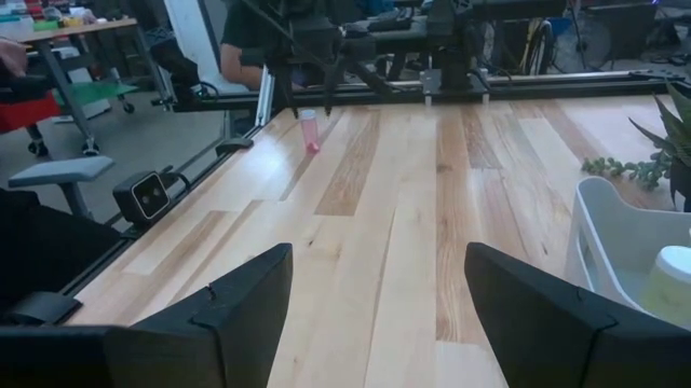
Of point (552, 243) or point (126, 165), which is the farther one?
point (126, 165)

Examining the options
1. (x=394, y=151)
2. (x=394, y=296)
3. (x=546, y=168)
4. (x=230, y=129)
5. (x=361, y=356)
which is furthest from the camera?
(x=230, y=129)

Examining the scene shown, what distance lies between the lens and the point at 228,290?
0.237ft

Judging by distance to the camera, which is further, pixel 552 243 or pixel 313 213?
pixel 313 213

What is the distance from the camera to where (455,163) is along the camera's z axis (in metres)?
0.476

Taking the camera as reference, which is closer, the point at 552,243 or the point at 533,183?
the point at 552,243

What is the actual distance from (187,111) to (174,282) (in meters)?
0.648

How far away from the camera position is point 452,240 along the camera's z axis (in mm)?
339

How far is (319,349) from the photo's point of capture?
25.3 cm

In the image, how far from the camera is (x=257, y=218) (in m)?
0.406

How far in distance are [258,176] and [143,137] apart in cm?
328.7

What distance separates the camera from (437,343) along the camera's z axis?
0.252 m

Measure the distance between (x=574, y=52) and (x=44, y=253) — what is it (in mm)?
4264

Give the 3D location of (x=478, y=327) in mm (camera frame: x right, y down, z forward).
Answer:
(96, 96, 256)

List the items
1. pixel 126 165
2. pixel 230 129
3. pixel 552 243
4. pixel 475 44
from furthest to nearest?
pixel 126 165 > pixel 230 129 > pixel 475 44 > pixel 552 243

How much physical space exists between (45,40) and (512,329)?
4074mm

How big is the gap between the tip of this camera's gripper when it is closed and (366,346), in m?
0.168

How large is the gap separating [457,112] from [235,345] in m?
0.645

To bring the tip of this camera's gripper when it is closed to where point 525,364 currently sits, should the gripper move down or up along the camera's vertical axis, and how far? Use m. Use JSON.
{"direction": "down", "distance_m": 0.019}

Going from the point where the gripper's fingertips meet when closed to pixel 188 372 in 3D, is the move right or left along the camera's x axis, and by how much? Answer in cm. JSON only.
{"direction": "left", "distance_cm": 3.4}

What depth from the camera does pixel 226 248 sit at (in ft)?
1.190

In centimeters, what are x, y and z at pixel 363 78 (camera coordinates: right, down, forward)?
(3.2, -24.6, 73.1)

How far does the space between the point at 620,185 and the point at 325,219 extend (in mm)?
331

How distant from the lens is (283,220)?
0.396 meters

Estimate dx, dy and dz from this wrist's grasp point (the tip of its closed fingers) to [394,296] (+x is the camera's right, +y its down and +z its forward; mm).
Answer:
(28, 64, 178)

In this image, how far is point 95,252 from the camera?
387mm

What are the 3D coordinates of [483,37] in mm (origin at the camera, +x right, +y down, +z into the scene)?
(247, -290, 637)
